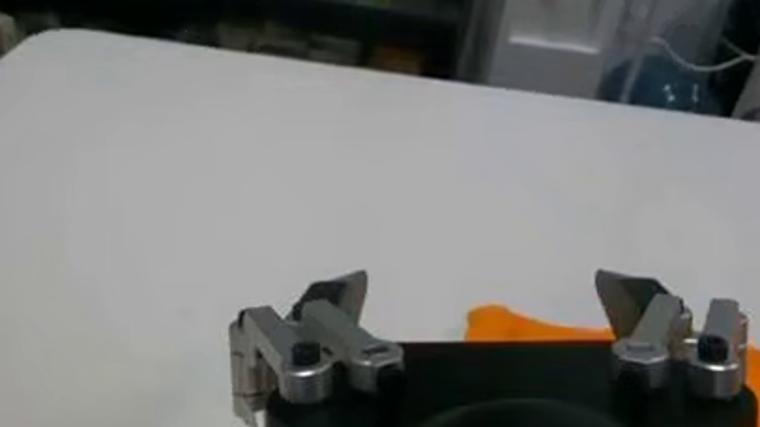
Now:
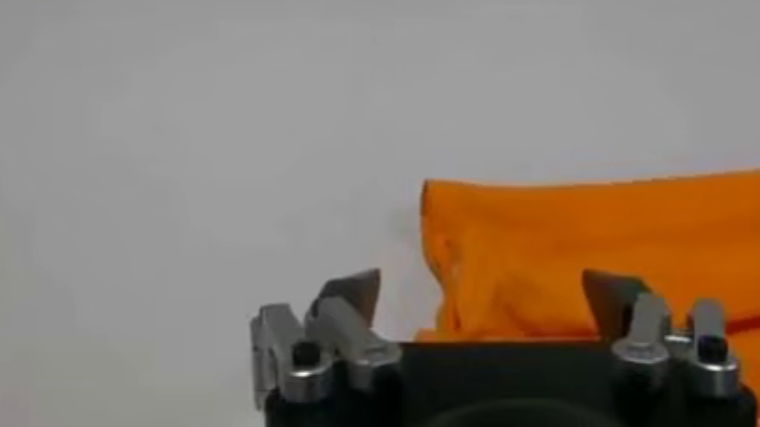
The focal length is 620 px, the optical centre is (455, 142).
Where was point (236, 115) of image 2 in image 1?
out of view
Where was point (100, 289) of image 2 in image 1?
out of view
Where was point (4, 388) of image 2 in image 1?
out of view
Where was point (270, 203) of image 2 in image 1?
out of view
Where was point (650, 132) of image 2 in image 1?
out of view
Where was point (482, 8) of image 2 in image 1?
[569, 232]
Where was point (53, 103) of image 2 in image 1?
out of view
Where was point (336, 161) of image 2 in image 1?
out of view
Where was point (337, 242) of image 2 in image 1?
out of view
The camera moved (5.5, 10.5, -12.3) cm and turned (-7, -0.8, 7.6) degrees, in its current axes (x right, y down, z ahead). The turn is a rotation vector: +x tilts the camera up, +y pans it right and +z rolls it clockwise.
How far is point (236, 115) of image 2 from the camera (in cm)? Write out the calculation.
In image 1: out of view, so can't triangulate
Depth by eye ≈ 36.6 cm
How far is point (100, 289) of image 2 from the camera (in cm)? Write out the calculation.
In image 1: out of view, so can't triangulate
Depth by eye ≈ 26.5 cm
